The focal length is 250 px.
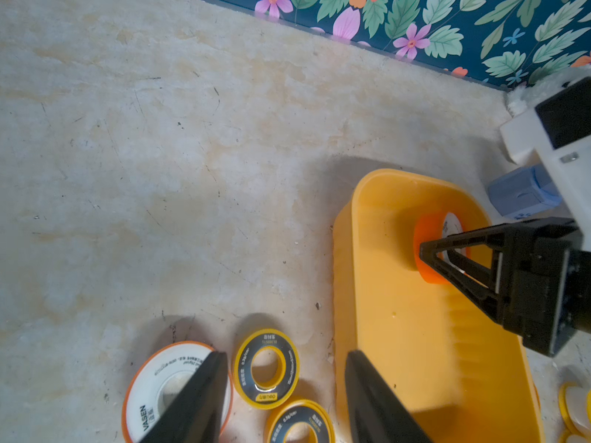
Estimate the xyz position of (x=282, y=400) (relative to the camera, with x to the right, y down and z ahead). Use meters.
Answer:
(-0.011, 0.132, 0.195)

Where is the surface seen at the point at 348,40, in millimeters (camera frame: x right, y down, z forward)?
(87, -281, 411)

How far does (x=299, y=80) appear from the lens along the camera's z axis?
33.3cm

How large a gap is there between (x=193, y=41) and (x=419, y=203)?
0.324 metres

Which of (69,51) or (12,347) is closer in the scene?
(12,347)

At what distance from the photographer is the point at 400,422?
6.1 centimetres

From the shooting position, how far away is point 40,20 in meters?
0.253

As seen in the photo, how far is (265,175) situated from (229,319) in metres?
0.141

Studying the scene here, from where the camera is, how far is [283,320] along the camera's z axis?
9.06 inches

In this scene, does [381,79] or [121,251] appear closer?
[121,251]

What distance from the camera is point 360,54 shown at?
0.389 meters

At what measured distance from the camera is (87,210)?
0.691ft

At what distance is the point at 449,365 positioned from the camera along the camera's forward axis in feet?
0.842

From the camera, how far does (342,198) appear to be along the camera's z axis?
29.2cm

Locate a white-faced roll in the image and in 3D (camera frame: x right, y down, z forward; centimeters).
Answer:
[161,383], at (-10.0, 11.3, 18.3)

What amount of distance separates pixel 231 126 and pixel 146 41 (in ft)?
0.448

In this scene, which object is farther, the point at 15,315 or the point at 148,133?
the point at 148,133

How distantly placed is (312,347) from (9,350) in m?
0.225
